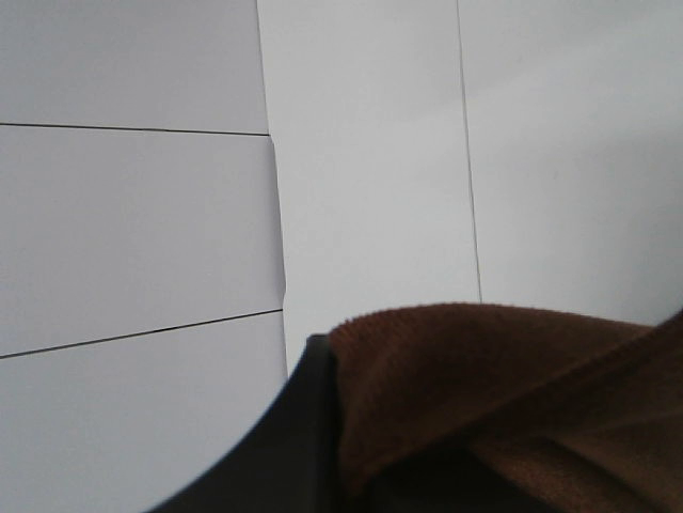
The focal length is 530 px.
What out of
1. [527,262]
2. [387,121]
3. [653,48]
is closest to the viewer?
[653,48]

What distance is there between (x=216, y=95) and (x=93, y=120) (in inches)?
9.34

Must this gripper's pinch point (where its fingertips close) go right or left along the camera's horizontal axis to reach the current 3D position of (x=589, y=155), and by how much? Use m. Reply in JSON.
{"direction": "right", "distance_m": 0.269}

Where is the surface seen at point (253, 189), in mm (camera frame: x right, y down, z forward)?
(-178, -90, 1092)

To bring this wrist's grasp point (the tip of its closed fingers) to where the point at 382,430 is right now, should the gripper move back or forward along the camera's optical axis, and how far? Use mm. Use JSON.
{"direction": "back", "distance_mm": 42}

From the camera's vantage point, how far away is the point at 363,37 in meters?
0.85

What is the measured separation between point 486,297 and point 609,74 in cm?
31.1

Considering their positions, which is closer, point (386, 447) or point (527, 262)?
point (386, 447)

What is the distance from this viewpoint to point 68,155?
915 millimetres

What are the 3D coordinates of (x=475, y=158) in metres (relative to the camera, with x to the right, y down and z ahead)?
(0.181, -0.099, 0.703)

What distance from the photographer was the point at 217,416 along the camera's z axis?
103.1 centimetres

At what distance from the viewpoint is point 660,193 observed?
515mm

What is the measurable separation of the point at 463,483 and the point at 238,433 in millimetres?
1080

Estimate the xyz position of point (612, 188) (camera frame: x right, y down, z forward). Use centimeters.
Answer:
(28.4, -4.6, 55.4)

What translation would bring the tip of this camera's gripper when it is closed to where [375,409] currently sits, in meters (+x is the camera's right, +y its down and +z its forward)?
(0.006, -0.003, -0.036)

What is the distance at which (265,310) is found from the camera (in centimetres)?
109.4

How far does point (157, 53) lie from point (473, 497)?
107.7cm

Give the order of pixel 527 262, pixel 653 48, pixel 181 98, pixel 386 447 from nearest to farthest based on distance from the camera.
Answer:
pixel 386 447 < pixel 653 48 < pixel 527 262 < pixel 181 98

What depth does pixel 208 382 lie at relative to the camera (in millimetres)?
1024

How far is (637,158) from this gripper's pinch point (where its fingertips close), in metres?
0.52

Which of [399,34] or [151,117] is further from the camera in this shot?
[151,117]

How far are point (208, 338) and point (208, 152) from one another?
366 millimetres

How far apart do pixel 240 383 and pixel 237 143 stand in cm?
48.4

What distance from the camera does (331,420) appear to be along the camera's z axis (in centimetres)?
8.7

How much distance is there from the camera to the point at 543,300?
638 mm

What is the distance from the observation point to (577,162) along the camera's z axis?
1.909ft

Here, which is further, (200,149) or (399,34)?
(200,149)
